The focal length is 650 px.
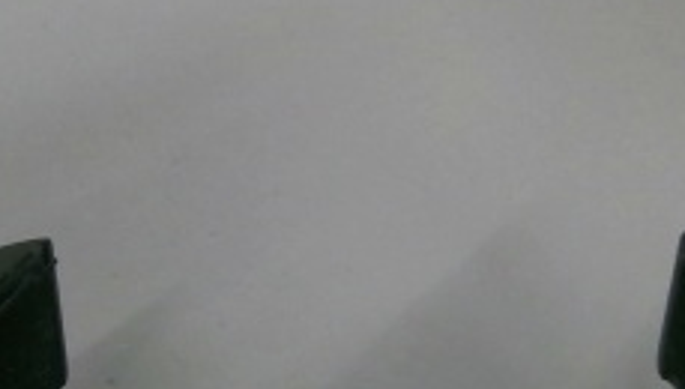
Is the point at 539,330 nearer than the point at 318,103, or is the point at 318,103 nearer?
the point at 539,330

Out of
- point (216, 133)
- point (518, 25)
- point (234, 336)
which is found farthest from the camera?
point (518, 25)

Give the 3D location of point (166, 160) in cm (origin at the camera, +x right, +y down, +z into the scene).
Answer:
(-3.6, -0.7, 13.0)

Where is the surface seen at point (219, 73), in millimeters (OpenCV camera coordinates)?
(-27, -27, 143)

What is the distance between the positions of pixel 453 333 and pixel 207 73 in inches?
3.00

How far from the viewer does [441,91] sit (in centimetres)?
14.9

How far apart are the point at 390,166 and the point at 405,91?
0.069 ft

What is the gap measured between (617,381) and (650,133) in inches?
2.36

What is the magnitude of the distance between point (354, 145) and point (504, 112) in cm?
3.5

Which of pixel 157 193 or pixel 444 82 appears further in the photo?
pixel 444 82

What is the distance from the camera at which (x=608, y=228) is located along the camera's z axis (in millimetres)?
135

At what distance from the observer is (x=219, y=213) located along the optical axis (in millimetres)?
125

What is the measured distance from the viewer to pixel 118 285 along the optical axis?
0.114m

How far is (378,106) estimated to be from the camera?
0.144 m

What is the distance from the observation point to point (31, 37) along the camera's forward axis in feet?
0.466

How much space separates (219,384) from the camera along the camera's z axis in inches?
4.24

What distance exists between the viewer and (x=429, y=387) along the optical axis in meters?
0.112

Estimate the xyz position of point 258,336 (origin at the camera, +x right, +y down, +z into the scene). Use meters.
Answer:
(-0.015, 0.025, 0.113)

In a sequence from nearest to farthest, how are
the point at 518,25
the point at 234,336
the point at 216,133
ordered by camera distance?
the point at 234,336
the point at 216,133
the point at 518,25

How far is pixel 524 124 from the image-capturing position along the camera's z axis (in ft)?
0.481

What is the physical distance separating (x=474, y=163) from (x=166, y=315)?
7.0 centimetres

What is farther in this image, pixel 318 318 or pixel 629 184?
pixel 629 184

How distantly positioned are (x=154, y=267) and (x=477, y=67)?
87 millimetres
